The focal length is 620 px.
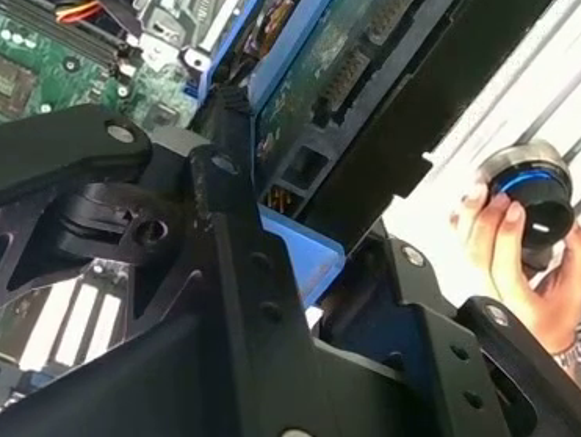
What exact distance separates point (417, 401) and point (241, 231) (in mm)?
34

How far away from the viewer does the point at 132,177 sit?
0.356 ft

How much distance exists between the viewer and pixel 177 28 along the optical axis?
0.849ft

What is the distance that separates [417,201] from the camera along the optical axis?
502 mm

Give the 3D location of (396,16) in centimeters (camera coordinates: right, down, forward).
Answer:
(1.8, -3.5, 10.7)

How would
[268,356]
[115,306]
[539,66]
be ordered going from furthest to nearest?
[115,306]
[539,66]
[268,356]

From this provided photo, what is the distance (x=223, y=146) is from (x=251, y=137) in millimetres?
11

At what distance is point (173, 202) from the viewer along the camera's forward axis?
0.110 m

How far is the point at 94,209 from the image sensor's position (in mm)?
103

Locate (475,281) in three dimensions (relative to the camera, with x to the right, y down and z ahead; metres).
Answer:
(0.134, 0.045, 0.468)

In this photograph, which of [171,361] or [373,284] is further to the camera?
[373,284]

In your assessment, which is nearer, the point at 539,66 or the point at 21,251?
the point at 21,251

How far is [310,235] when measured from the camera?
120 mm

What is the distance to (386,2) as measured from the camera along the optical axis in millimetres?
108

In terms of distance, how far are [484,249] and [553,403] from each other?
36.2 cm

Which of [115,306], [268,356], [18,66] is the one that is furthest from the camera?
[115,306]

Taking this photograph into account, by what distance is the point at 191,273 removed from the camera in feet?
0.306

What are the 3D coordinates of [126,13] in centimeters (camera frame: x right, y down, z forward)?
(-8.7, -10.9, 31.8)

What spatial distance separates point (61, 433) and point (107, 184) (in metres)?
0.051

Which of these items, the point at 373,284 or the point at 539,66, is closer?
the point at 373,284

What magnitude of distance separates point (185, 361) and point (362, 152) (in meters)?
0.057

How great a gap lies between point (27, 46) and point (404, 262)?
360mm

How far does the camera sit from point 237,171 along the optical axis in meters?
0.115
